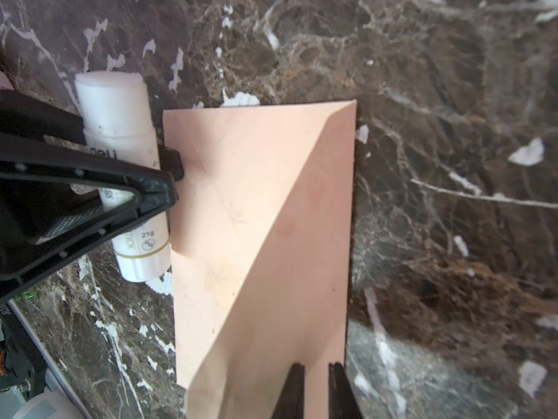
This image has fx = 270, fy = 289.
I need to know: is pixel (351, 370) over 20 centimetres from the camera?
A) No B) Yes
Answer:
A
Which object lies further away from the lens, pixel (540, 201) or pixel (195, 312)?
A) pixel (540, 201) B) pixel (195, 312)
Answer:
B
Where along the depth axis is pixel (475, 338), counting from the camera?
A) 3.3 centimetres B) 8.7 centimetres C) 5.4 centimetres D) 14.1 centimetres
Answer:
B
For this image, determine the depth of pixel (305, 355).
A) 10.6 centimetres B) 33.7 centimetres C) 15.6 centimetres D) 22.9 centimetres
Answer:
A
I want to know how far pixel (108, 353) is from the camera.
A) 24.7 centimetres B) 42.3 centimetres C) 14.5 centimetres D) 8.4 centimetres
Answer:
A
Could you work out the distance between pixel (475, 338) and pixel (305, 355)?
A) 6.2 centimetres B) 8.7 centimetres
Answer:
A
